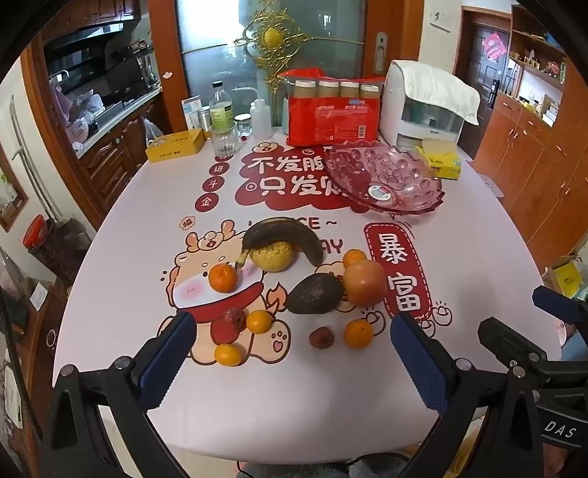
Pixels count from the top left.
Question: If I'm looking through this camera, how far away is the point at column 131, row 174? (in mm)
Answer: 1364

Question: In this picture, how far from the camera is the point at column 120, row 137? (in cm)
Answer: 117.4

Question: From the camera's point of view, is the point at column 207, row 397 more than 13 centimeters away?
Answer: Yep.

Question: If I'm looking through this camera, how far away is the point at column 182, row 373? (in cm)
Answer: 25.4

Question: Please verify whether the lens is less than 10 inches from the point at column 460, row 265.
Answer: Nope.

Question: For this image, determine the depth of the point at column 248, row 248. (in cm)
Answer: 31.7

